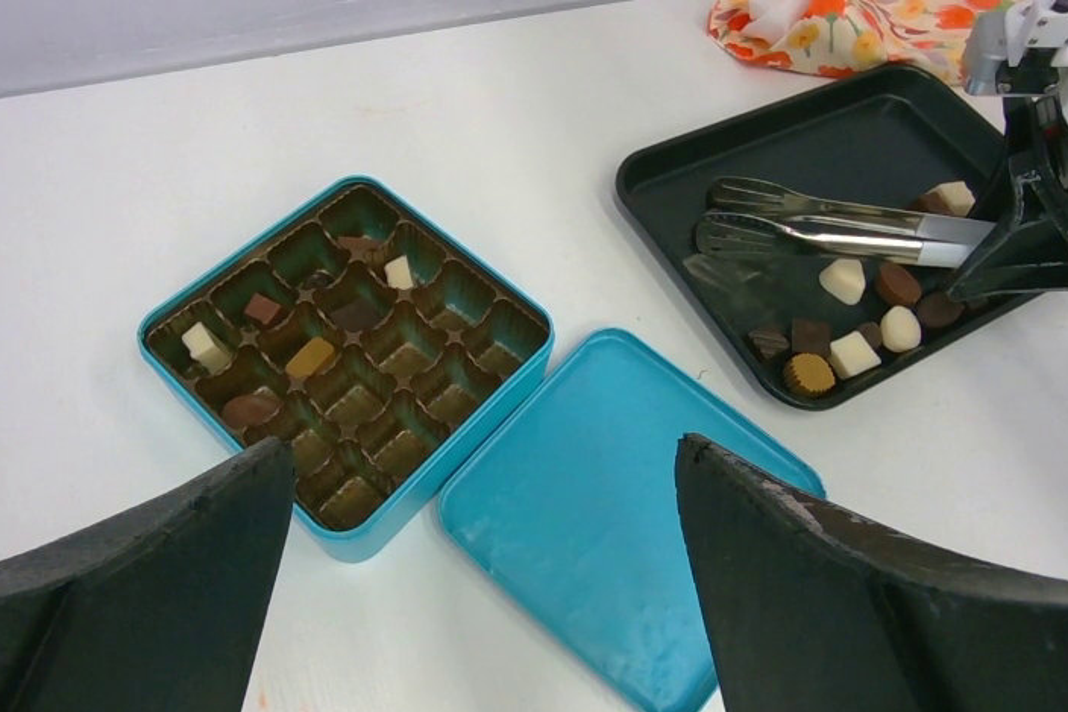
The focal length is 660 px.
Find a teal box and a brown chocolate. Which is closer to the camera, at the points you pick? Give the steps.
Teal box: pixel (384, 418), depth ≈ 40.4 cm
Brown chocolate: pixel (898, 287), depth ≈ 47.5 cm
Comparison: 40.4 < 47.5
Closer to the camera: teal box
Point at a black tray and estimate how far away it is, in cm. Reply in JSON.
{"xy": [880, 135], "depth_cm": 57.5}
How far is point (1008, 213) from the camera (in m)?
0.377
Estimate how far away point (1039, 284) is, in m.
0.403
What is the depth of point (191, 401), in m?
0.358
